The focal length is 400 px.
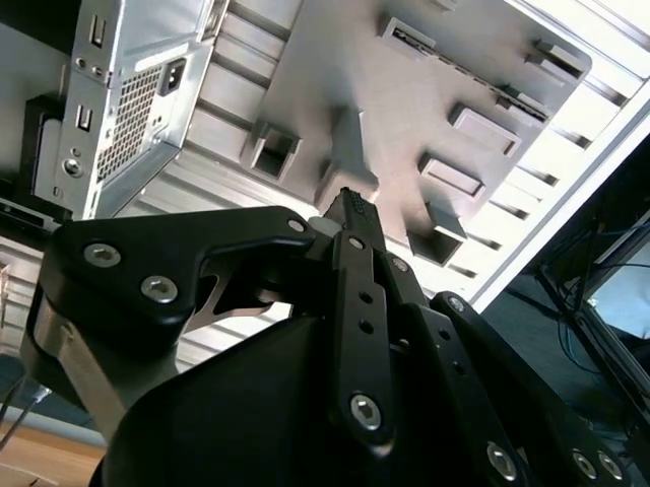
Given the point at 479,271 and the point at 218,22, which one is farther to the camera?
the point at 479,271

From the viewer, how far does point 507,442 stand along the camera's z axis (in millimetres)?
72

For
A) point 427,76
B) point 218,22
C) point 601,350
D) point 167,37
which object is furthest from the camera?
point 601,350

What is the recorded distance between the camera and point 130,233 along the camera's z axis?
85 mm

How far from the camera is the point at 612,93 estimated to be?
0.32 m

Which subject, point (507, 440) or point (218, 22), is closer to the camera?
point (507, 440)

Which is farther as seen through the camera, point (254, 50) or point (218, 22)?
point (254, 50)

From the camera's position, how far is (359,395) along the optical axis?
6.9 cm

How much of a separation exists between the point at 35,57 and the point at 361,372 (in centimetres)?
19.6

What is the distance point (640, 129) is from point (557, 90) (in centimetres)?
8.8

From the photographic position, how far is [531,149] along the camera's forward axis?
1.137 ft

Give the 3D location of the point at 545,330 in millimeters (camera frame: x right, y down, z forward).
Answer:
(815, 331, 1466)

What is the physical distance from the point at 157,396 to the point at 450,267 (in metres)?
0.39

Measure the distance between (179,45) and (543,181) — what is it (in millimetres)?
320

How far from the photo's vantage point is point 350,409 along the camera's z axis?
6.5 cm

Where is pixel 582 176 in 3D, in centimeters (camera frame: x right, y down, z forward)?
(23.3, -5.8, 36.0)

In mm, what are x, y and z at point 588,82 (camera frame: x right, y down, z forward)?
(212, -126, 318)

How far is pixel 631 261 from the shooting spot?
1.21 m

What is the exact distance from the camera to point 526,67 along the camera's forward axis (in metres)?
0.31

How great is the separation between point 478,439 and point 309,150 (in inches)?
12.00

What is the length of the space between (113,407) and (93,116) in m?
0.15

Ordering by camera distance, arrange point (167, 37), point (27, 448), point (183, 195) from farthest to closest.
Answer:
point (27, 448)
point (183, 195)
point (167, 37)

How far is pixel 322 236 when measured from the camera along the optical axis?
5.26 inches
